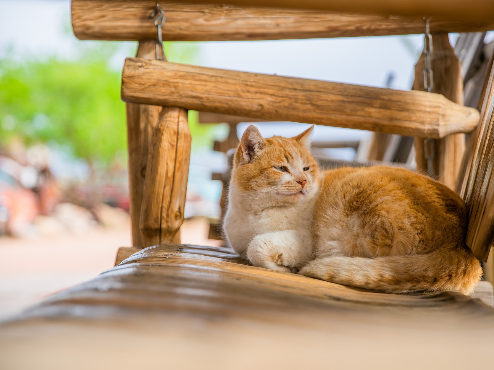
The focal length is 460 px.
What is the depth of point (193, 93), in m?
0.77
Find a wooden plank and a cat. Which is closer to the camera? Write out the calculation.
Wooden plank: pixel (292, 99), depth ≈ 78.7 cm
Cat: pixel (345, 220), depth ≈ 67.4 cm
Compare the depths: 67.4 < 78.7
Answer: cat
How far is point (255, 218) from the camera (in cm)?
74.1
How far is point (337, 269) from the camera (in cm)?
59.9
